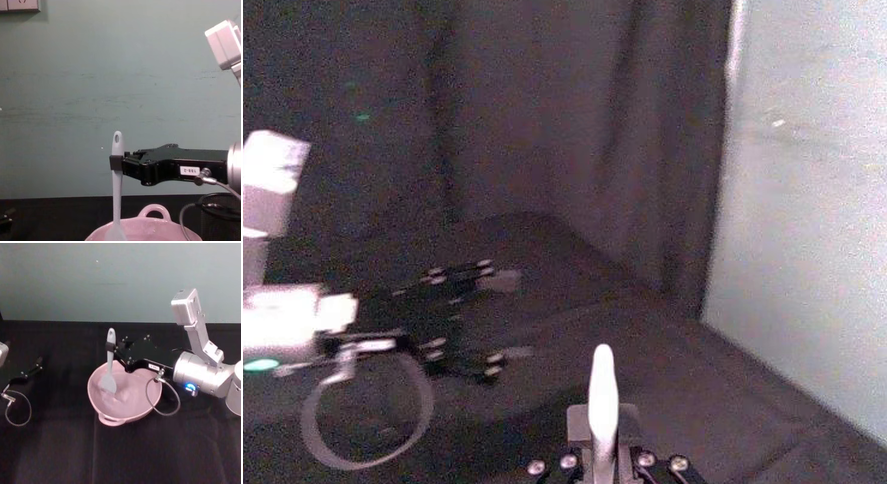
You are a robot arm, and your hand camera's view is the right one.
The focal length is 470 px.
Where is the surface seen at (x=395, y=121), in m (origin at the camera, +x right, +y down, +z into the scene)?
(-0.261, -0.187, 0.729)

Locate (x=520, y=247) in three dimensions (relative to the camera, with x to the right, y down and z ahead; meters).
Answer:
(-0.071, 0.008, 0.758)

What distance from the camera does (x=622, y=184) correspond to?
2.894 ft

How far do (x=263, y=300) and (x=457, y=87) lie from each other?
51.5cm

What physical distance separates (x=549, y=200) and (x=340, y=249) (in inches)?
14.50

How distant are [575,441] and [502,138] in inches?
28.31

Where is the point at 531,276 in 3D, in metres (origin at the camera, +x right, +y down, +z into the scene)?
(-0.047, 0.049, 0.667)

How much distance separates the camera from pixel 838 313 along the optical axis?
2.388ft

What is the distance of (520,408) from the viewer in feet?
1.424

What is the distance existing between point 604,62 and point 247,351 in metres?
0.662

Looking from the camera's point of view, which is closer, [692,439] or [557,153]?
[692,439]

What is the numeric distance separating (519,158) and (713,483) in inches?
24.17

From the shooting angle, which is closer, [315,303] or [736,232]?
[315,303]

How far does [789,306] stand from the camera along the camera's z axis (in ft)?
2.637

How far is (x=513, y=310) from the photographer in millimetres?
586

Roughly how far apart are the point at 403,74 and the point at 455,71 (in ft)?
0.261

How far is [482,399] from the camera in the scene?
0.444m

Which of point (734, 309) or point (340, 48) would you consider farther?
point (734, 309)

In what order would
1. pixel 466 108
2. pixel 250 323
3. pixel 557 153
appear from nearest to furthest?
pixel 250 323
pixel 466 108
pixel 557 153

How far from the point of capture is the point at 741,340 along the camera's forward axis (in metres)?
0.915

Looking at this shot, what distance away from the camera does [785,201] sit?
2.522 feet

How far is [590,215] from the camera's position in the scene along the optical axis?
2.969 feet

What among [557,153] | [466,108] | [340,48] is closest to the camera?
[340,48]
